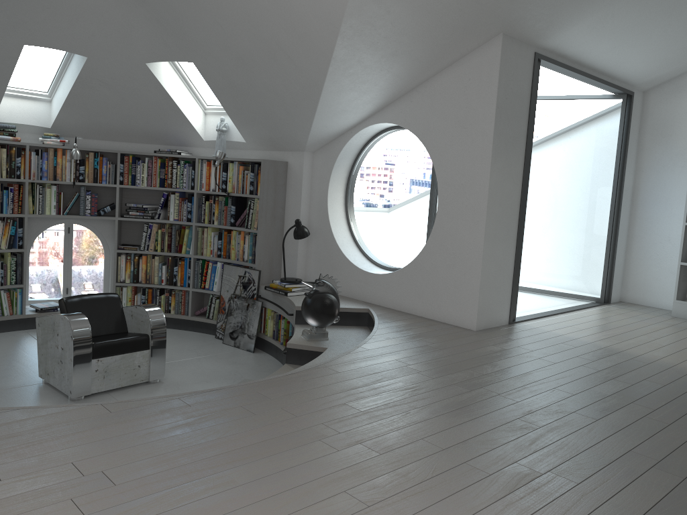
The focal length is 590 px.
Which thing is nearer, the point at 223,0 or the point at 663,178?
the point at 223,0

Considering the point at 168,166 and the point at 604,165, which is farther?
the point at 604,165

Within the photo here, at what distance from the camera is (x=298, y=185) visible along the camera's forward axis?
6.49 m

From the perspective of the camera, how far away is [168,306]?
7105 mm

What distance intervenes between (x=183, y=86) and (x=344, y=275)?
2.76 meters

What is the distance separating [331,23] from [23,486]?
3.37m

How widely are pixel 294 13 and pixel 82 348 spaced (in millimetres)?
3031

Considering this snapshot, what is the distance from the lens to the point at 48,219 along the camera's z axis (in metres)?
6.92

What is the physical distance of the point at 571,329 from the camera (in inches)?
210

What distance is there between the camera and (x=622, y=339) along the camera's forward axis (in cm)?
507

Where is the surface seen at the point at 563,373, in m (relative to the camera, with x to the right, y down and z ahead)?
(1.46, 0.89, 3.94)

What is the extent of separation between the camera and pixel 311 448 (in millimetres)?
2575

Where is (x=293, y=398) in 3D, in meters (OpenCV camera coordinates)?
(-0.26, 0.84, 3.15)

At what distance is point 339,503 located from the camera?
2142mm

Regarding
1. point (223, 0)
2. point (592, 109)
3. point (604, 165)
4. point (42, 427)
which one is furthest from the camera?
point (592, 109)

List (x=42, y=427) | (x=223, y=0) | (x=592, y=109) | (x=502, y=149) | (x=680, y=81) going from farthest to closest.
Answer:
(x=592, y=109) → (x=680, y=81) → (x=502, y=149) → (x=223, y=0) → (x=42, y=427)

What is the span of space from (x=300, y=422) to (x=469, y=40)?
3.39m

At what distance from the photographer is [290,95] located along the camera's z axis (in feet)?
17.9

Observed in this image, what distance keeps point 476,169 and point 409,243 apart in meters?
20.5

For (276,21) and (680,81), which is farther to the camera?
(680,81)

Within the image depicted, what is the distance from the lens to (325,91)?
5.13 meters

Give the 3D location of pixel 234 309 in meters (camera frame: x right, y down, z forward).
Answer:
(-1.20, 0.77, 6.55)

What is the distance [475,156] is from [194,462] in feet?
11.5
